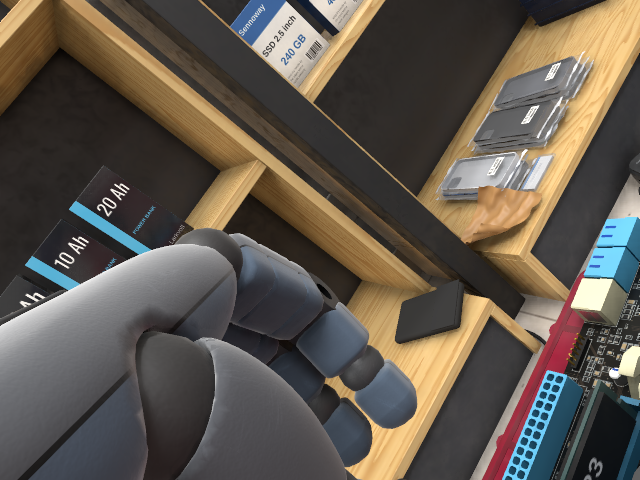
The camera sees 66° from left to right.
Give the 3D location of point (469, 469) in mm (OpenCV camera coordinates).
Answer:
(227, 349, 748)

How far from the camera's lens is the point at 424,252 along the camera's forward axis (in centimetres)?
81.0

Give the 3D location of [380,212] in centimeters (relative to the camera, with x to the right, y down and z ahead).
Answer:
(9.4, -4.3, 76.0)

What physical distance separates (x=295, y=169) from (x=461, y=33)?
50.5 centimetres

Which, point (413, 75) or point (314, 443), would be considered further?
point (413, 75)

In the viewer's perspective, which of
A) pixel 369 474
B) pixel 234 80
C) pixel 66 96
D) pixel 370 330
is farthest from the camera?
pixel 370 330

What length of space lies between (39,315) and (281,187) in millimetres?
719

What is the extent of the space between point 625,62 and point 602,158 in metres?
0.166

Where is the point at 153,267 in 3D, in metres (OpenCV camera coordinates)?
(-0.030, 0.005, 0.089)

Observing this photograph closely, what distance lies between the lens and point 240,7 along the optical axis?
90.7cm

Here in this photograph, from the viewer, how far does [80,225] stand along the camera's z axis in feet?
2.687

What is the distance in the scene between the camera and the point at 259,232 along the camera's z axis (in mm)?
953

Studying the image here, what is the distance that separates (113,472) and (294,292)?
0.079 m

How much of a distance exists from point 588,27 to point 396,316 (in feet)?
2.263

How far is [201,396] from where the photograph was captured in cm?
7.0

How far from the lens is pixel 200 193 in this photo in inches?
35.49

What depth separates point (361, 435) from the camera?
0.148 meters

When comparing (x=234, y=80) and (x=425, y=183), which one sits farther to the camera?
(x=425, y=183)

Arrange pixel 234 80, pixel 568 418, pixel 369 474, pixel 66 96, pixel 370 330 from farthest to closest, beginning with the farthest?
pixel 370 330
pixel 66 96
pixel 369 474
pixel 234 80
pixel 568 418

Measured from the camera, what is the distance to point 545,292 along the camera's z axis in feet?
2.689

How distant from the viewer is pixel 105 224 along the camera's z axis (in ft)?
2.362

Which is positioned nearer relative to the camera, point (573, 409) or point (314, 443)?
point (314, 443)

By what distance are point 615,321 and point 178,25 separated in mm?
571
